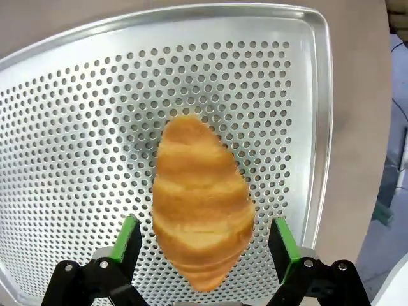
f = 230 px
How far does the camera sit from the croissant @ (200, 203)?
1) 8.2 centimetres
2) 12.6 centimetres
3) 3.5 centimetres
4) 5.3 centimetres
2
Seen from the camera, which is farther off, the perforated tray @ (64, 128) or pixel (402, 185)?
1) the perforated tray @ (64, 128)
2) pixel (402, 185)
2
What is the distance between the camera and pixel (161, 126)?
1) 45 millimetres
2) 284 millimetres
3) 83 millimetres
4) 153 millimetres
4
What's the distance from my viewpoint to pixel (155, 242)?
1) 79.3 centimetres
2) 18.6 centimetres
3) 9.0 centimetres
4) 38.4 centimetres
2
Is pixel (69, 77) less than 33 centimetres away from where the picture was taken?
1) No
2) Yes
2
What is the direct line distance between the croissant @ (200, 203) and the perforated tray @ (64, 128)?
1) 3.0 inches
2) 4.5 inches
2
